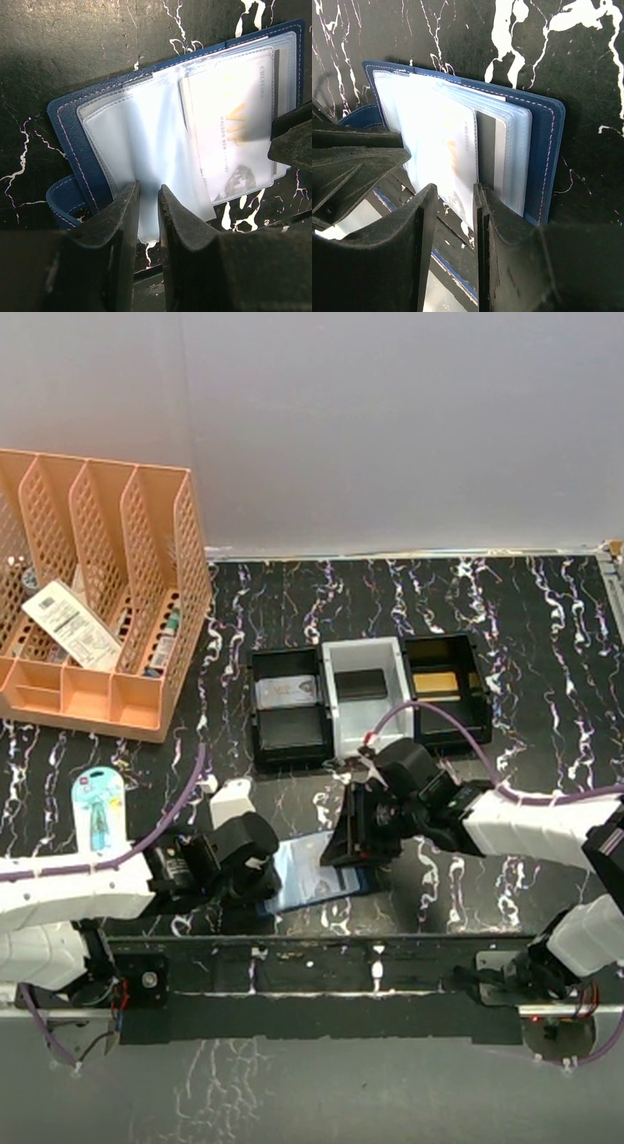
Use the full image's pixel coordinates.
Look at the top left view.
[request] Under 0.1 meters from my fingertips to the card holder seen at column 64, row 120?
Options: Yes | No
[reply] Yes
